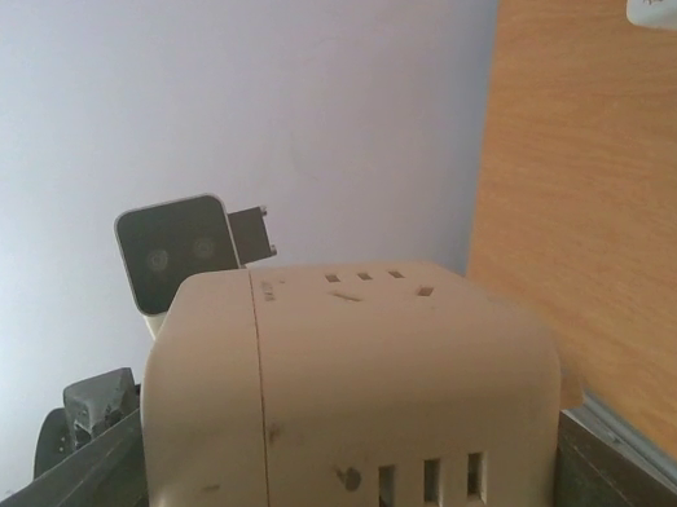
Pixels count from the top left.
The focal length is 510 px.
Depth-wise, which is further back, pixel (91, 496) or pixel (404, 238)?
Pixel (404, 238) sits farther back.
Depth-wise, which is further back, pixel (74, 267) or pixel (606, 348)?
Pixel (74, 267) sits farther back.
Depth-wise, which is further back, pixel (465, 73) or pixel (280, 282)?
Pixel (465, 73) sits farther back.
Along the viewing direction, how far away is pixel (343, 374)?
Somewhere near 2.7 inches.
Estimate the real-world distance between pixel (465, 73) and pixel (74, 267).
They're about 20.6 inches apart.
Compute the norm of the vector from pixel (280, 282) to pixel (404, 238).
Approximately 23.1 inches.
